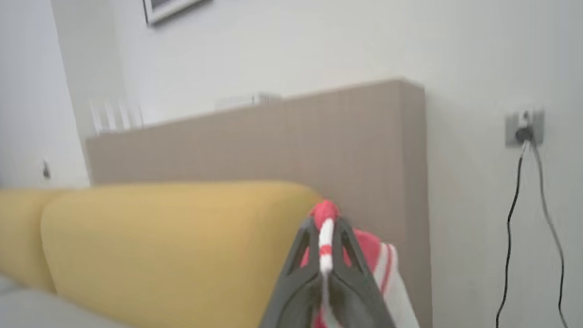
[request] Which object, the surface at (471, 191) or the surface at (65, 9), has more distance to the camera?
[reply] I think the surface at (65, 9).
[request] Out of the surface at (1, 60) and the surface at (233, 177), which is closer in?
[reply] That's the surface at (233, 177).
[request] how far away is the surface at (27, 244) from the camera in this shot
[reply] Around 1.3m.
[request] I'd like the distance from the camera to the surface at (50, 172).
[reply] About 1.9m.
[request] Let me know the depth of the surface at (66, 127).
[reply] Estimated at 1.7m.
